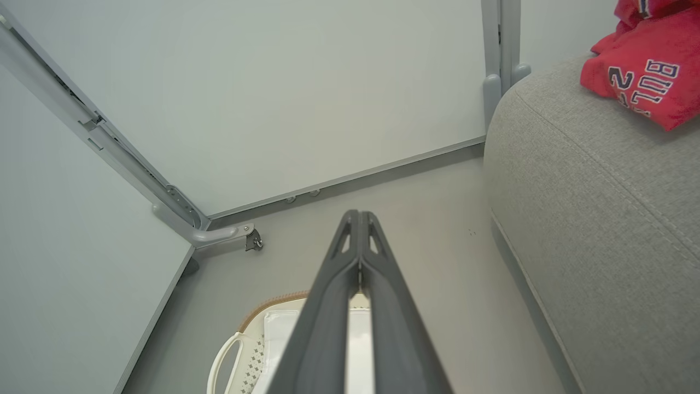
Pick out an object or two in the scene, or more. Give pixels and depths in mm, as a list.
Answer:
- seat (601,191): 229 mm

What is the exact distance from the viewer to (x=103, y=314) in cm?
56.8

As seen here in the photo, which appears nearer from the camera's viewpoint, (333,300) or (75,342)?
(333,300)

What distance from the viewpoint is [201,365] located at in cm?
62.0

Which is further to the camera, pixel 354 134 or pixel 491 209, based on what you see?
pixel 354 134

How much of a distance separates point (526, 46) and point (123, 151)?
1.06 meters

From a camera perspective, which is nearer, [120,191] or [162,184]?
[120,191]

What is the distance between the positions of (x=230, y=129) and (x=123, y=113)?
28.3 cm

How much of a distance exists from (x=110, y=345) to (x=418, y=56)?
938 mm

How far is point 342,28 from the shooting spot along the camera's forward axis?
56.8cm

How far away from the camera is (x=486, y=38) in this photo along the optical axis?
575 millimetres

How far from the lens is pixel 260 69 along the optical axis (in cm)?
62.4

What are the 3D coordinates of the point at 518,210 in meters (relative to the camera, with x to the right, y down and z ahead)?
(0.230, 0.019, 0.362)

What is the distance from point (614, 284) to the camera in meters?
0.21

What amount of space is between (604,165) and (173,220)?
3.043ft

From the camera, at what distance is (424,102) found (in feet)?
2.19

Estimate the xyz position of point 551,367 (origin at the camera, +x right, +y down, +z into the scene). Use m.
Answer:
(0.306, 0.258, 0.392)

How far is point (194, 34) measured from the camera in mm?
575
